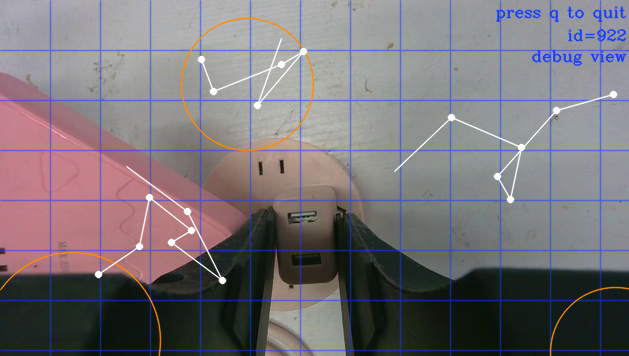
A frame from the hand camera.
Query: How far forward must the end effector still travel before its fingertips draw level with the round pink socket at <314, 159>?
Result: 4.2 centimetres
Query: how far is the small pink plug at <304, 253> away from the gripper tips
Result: 1.9 centimetres
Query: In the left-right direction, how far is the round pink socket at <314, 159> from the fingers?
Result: Right by 0.5 centimetres
